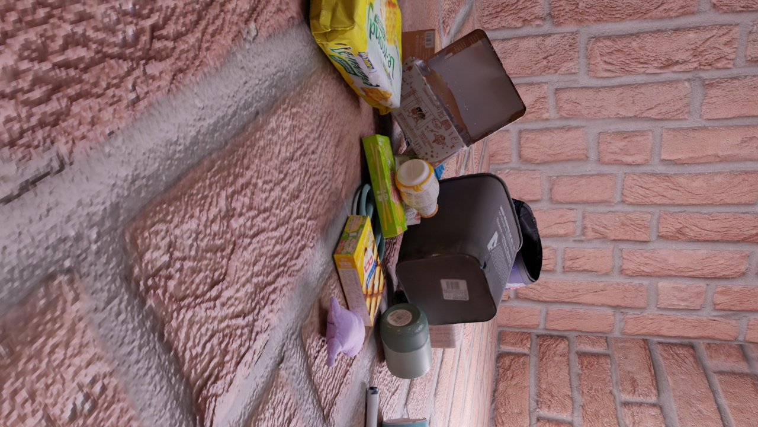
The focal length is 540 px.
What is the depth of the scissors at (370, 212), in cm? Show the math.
Edges: (362, 185), (381, 261)
Physical size across the view ≈ 12.4 cm
Size in pixels = √((381 - 362)² + (261 - 185)²) = 78 px
Distance = focal length × physical size / size in pixels = 540 × 12.4 / 78 = 85.8 cm
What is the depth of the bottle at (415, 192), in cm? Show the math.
Edges: (421, 159), (421, 217)
Physical size across the view ≈ 9.4 cm
Size in pixels = 217 - 159 = 58 px
Distance = focal length × physical size / size in pixels = 540 × 9.4 / 58 = 87.5 cm
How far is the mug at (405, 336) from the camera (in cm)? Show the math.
Edges: (401, 303), (409, 379)
Physical size across the view ≈ 13.1 cm
Size in pixels = √((409 - 401)² + (379 - 303)²) = 76 px
Distance = focal length × physical size / size in pixels = 540 × 13.1 / 76 = 93.1 cm
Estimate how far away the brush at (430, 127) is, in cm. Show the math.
Edges: (406, 77), (451, 158)
Physical size across the view ≈ 17.9 cm
Size in pixels = √((451 - 406)² + (158 - 77)²) = 93 px
Distance = focal length × physical size / size in pixels = 540 × 17.9 / 93 = 103.9 cm
